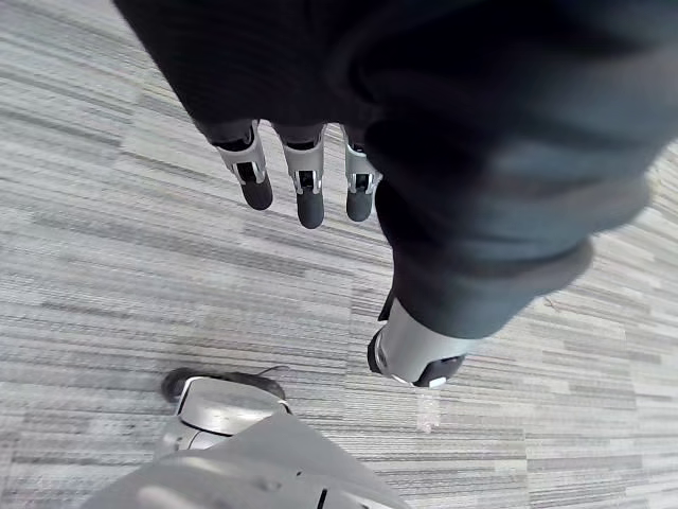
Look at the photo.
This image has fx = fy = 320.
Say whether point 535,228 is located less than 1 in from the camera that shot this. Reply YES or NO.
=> NO
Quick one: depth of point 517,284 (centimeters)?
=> 7.0 cm
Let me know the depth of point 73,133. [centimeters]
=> 49.2 cm
